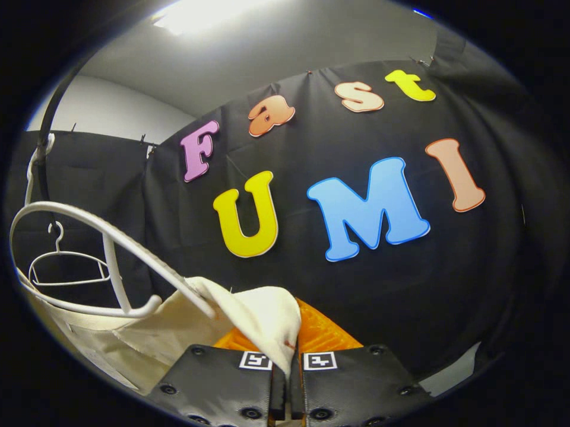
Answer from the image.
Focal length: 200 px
Of pixel (371, 327) and pixel (233, 211), the camera is farther from pixel (233, 211).
Measured from the camera, pixel (284, 190) is 64.0 centimetres away.
The vector from pixel (179, 112) to pixel (284, 190) has a length of 239.5 centimetres.
In this photo, of pixel (164, 226) and pixel (317, 124), the one closer to the camera is pixel (317, 124).
The depth of pixel (179, 112) is 190.5 centimetres.
The straight-line distance between pixel (246, 247) and pixel (317, 124) is 57.7 centimetres.
From where the picture was taken, pixel (246, 247) is about 65.3 centimetres away.
The actual distance between pixel (233, 211) and pixel (164, 226) is close to 42.8 centimetres.
